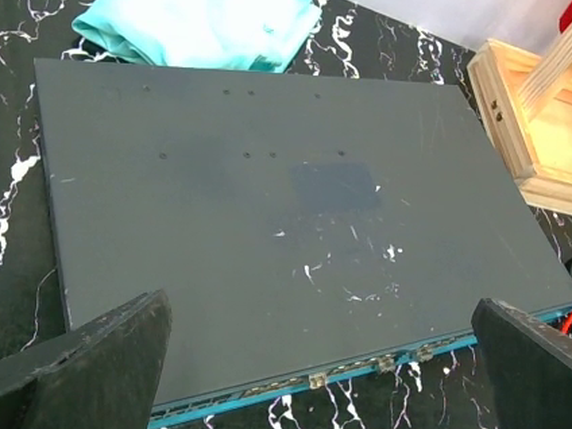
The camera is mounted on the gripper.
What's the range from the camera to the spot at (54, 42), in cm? 50.0
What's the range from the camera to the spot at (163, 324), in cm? 14.6
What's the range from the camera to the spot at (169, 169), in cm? 40.6
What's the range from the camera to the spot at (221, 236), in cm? 38.7
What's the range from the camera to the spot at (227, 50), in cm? 54.1
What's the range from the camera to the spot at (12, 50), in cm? 47.9
